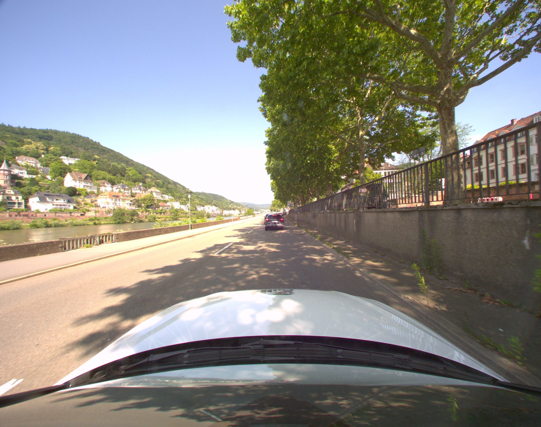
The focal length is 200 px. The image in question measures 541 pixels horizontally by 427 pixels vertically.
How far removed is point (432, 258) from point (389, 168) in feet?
201

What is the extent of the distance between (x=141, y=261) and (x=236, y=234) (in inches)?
347

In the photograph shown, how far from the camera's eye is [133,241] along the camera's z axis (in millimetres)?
13197

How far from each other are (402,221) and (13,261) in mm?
13059

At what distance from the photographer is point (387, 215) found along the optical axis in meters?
6.07

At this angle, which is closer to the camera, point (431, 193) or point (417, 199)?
point (431, 193)

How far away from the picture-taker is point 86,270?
6.14m

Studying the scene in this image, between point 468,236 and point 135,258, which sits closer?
point 468,236

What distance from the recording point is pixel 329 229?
1292 centimetres

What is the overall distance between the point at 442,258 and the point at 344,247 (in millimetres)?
4053

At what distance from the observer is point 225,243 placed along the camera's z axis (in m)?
11.0

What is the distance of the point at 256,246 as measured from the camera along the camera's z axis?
9582mm

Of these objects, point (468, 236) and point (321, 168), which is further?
point (321, 168)

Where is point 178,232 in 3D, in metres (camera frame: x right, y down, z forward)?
(-9.47, 1.95, 19.93)

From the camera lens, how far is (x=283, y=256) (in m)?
7.25

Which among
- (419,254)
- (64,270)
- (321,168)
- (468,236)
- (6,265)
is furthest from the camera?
(321,168)

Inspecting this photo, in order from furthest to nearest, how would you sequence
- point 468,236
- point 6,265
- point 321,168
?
point 321,168 > point 6,265 > point 468,236

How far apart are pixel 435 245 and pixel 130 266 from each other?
8.27 m

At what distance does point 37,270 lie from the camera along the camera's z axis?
6.15 metres

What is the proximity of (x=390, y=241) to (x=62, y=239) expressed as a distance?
546 inches

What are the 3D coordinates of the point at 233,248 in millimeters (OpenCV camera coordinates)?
(-1861, 1626, 9191)

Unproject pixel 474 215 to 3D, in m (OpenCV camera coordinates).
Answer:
(3.34, 0.05, 3.38)

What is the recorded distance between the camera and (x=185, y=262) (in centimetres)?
672
